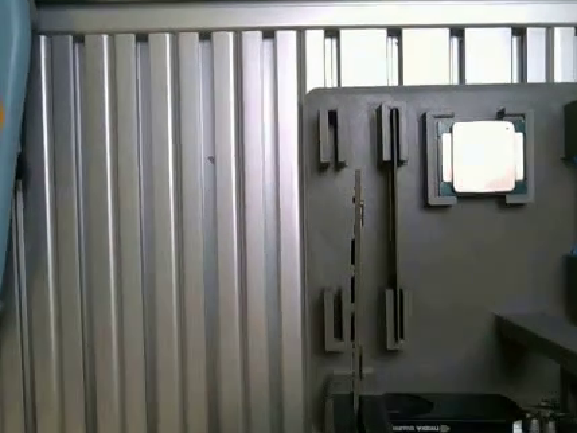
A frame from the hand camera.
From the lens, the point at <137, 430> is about 33.6 centimetres away.
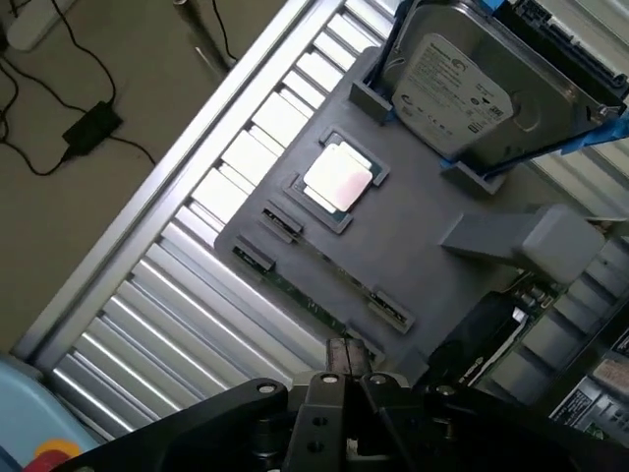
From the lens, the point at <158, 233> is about 31.8 centimetres away.
